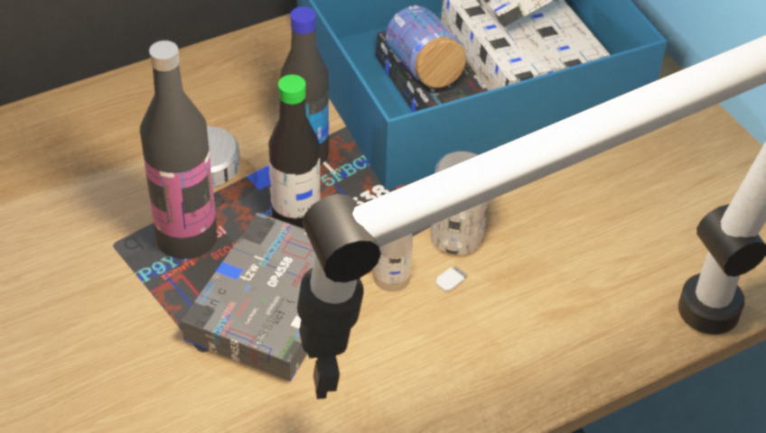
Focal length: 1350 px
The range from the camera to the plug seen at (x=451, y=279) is 162 centimeters.
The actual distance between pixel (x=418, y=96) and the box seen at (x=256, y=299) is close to 40 centimeters.
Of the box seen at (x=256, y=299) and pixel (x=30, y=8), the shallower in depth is the box seen at (x=256, y=299).
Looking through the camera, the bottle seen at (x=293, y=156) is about 156 centimeters away.
